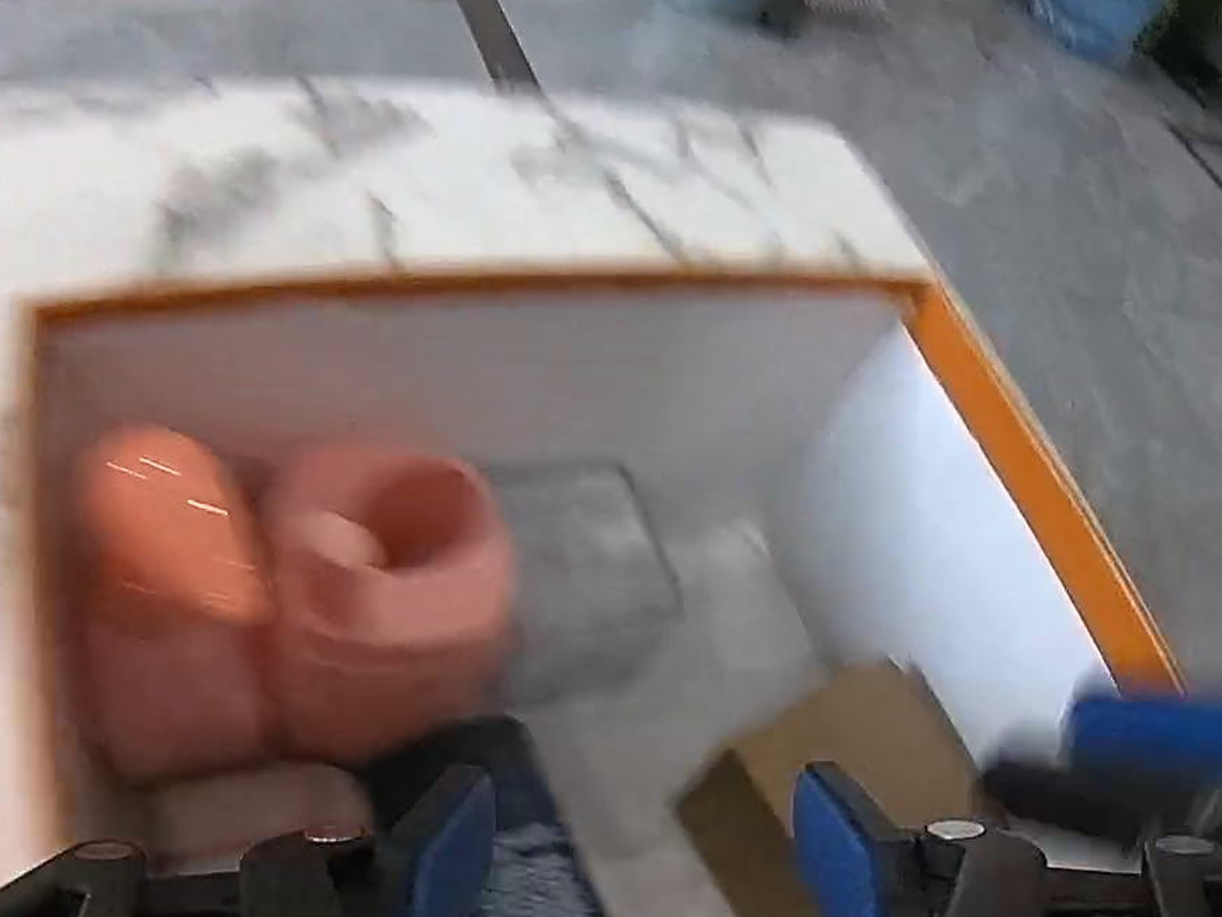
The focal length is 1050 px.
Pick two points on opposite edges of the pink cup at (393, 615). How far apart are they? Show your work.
Real span ≈ 6.7 cm
Edge pixels: (381, 443), (403, 742)
Span in pixels = √((403 − 381)² + (742 − 443)²) = 300 px
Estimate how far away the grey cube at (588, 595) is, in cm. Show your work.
Real span ≈ 6.1 cm
Edge pixels: (584, 464), (592, 691)
Span in pixels = √((592 − 584)² + (691 − 464)²) = 227 px
Distance from the camera = focal length × real span / span in pixels = 1050 × 6.1 / 227 = 28.2 cm
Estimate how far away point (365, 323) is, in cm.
20.2
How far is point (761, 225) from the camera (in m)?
0.457
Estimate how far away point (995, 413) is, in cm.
24.5
